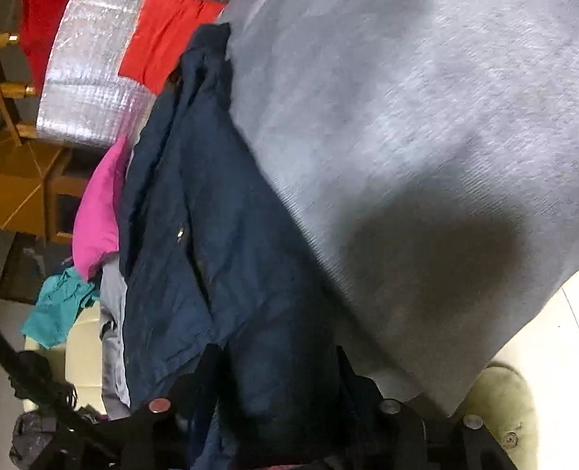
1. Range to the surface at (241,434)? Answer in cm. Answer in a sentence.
Its depth is about 8.3 cm.
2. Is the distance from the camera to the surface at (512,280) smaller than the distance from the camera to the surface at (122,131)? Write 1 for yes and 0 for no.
1
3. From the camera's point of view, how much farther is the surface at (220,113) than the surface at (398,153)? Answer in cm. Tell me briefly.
10.0 cm more distance.
